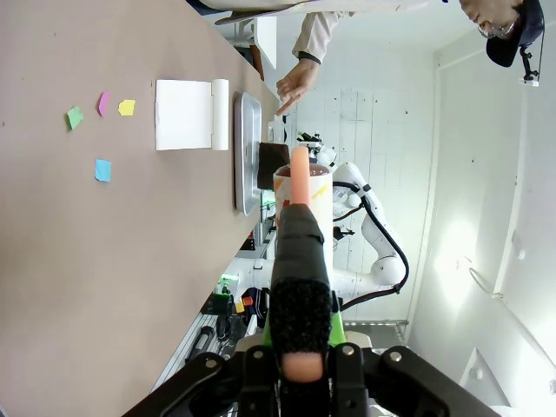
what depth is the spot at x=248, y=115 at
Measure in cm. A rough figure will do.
Looks like 98 cm.
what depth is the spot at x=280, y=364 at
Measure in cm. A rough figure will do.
Looks like 9 cm.
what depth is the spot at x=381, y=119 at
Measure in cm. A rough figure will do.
Looks like 367 cm.
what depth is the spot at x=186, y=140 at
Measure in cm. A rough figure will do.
Looks like 44 cm.
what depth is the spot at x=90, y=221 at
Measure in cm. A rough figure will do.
Looks like 28 cm.
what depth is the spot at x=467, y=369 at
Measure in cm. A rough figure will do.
Looks like 226 cm.
